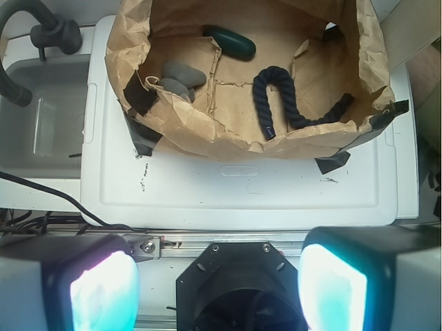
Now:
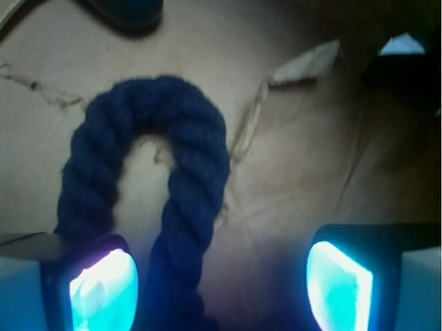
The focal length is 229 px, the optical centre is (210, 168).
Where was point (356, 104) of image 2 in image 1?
[323, 50]
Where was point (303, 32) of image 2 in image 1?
[297, 34]
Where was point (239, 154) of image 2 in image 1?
[293, 78]
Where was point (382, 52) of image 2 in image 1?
[326, 29]
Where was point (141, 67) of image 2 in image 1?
[256, 67]
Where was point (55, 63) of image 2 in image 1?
[234, 76]
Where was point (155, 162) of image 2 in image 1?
[271, 91]
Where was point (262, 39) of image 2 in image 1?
[286, 43]
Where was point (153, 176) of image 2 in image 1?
[272, 94]
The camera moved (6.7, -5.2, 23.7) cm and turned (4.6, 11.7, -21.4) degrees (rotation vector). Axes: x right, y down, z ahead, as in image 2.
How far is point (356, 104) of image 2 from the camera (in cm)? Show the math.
In image 1: (323, 50)
Lens distortion: too large to triangulate
Estimated depth ≈ 9.7 cm
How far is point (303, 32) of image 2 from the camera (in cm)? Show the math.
In image 1: (297, 34)
Lens distortion: too large to triangulate
Estimated depth ≈ 9.9 cm
